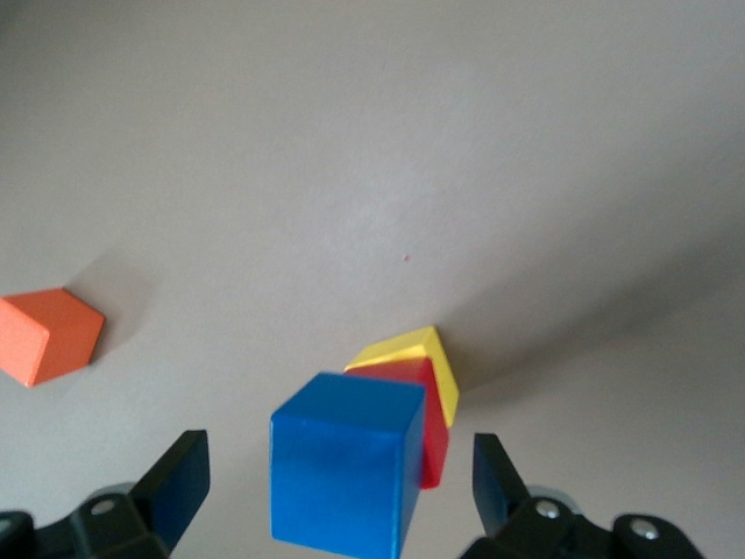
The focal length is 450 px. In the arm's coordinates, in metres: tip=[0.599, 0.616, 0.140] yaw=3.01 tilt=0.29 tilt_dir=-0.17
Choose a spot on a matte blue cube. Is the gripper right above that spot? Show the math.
Matte blue cube: pixel (346, 471)
Going straight down, the gripper lands at: (345, 445)
Gap right in the picture ~ 0.005 m
Gap up in the picture ~ -0.002 m
Picture right, in the arm's axes = (cos(yaw), sin(yaw)) = (cos(3.01), sin(3.01)) = (-0.991, 0.131)
Picture up, in the arm's axes = (-sin(yaw), cos(yaw)) = (-0.131, -0.991)
Move = gap right * picture right + gap up * picture up = 0.005 * (-0.991, 0.131) + (-0.002) * (-0.131, -0.991) = (-0.005, 0.003) m
Goal = tip + move = (0.599, 0.616) + (-0.005, 0.003) = (0.594, 0.619) m
Length of the move = sqrt((-0.005)**2 + 0.003**2) = 0.006 m
Lined up (within 0.02 m)? 0.006 < 0.02, so yes
